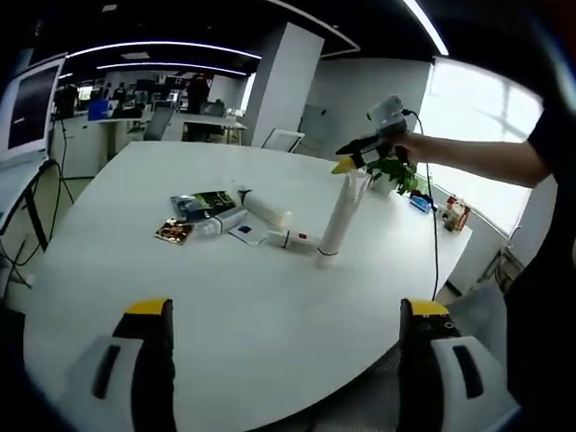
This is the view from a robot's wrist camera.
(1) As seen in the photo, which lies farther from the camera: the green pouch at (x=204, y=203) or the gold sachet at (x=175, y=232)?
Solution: The green pouch.
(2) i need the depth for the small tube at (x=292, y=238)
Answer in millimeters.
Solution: 375 mm.
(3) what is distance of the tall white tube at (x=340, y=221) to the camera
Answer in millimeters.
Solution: 316 mm.
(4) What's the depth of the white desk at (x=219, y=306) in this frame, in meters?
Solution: 0.233 m.
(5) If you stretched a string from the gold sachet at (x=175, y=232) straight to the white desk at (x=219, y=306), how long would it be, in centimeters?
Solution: 17.9 cm.
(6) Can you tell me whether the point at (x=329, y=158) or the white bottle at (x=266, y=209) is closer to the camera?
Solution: The white bottle at (x=266, y=209).
